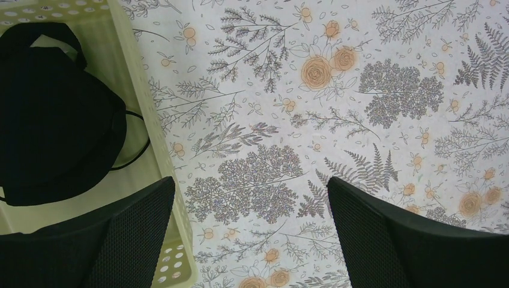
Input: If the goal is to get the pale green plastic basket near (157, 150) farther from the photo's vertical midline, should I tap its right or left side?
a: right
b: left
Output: a
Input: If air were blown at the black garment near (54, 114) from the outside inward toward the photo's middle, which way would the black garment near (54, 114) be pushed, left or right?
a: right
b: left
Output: a
